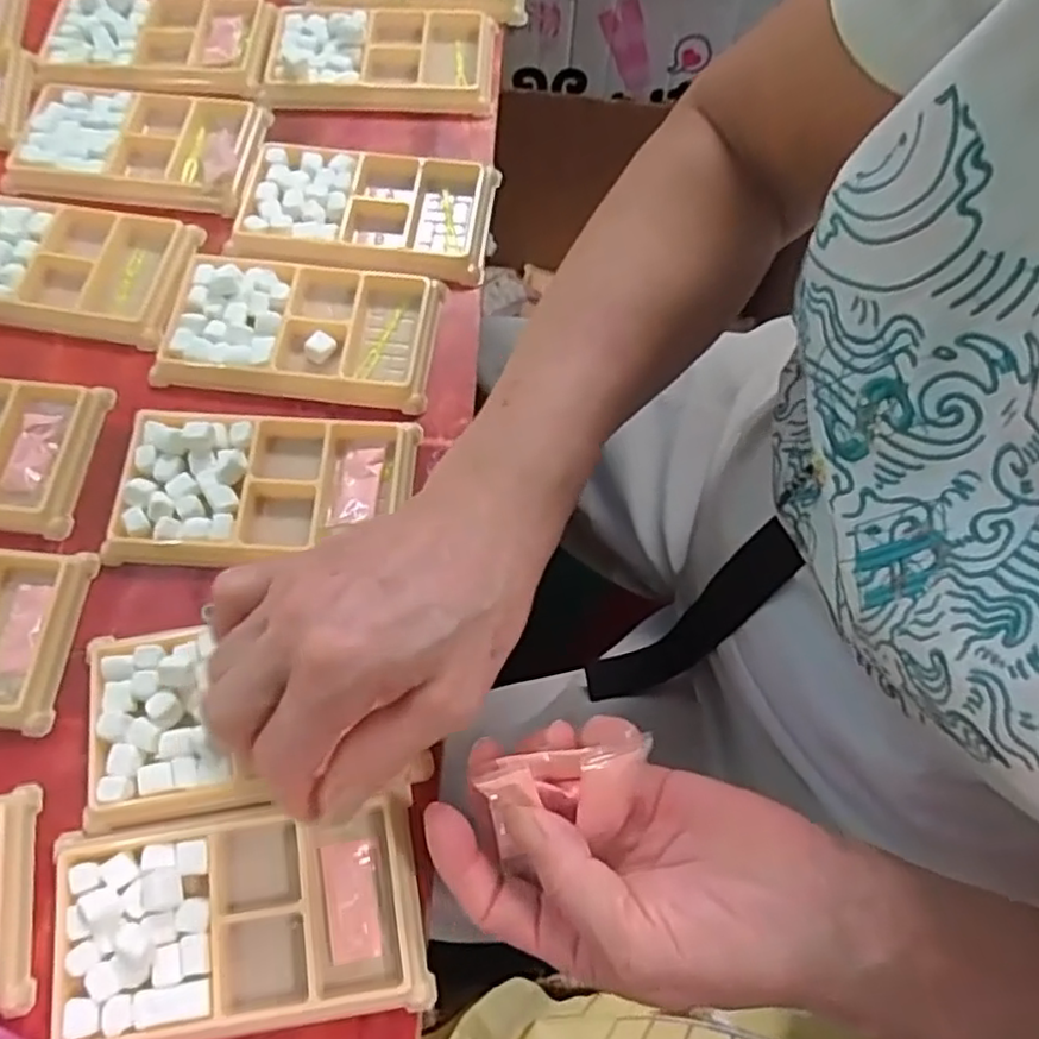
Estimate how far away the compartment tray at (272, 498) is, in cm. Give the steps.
Edges: (118, 480), (410, 494)
True span ≈ 13.4 cm
Apparent span = √((410 − 118)² + (494 − 480)²) = 292 px
Focal length ≈ 790 px
Distance = focal length × true span ÷ apparent span = 790 × 13.4 ÷ 292 = 36.3 cm
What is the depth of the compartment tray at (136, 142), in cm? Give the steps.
Edges: (18, 137), (251, 159)
True span ≈ 13.4 cm
Apparent span = √((251 − 18)² + (159 − 137)²) = 234 px
Distance = focal length × true span ÷ apparent span = 790 × 13.4 ÷ 234 = 45.2 cm
